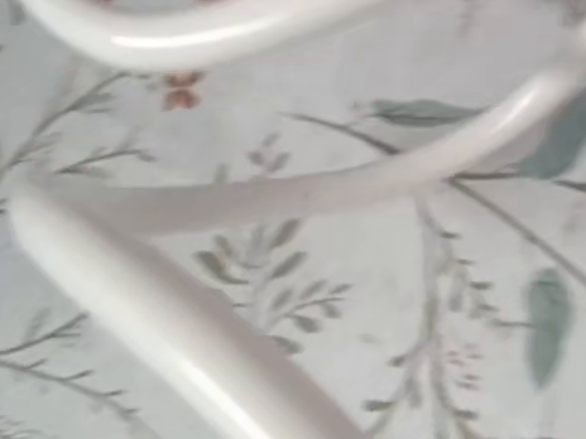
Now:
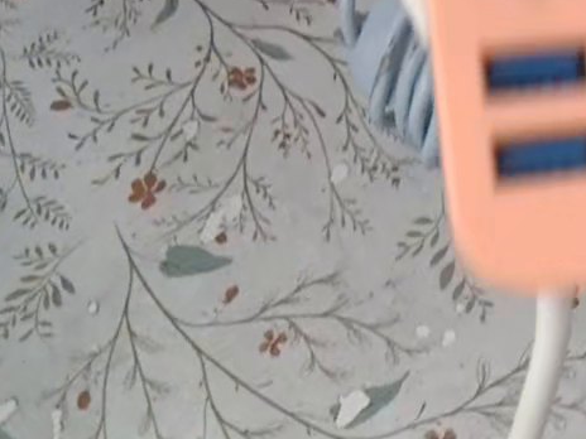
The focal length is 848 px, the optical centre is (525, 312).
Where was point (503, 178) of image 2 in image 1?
moved
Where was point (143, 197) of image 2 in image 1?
out of view
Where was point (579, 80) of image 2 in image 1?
out of view
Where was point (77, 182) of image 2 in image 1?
out of view
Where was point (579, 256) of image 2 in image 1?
moved
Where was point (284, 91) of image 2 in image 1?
out of view
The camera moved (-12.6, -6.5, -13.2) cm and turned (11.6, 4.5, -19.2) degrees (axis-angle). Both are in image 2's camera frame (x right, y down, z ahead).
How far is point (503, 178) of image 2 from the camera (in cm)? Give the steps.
Same point in image 1: it moved, so can't triangulate
Estimated depth: about 9.4 cm
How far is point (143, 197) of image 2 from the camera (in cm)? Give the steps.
Same point in image 1: out of view, so can't triangulate
Estimated depth: about 40.8 cm
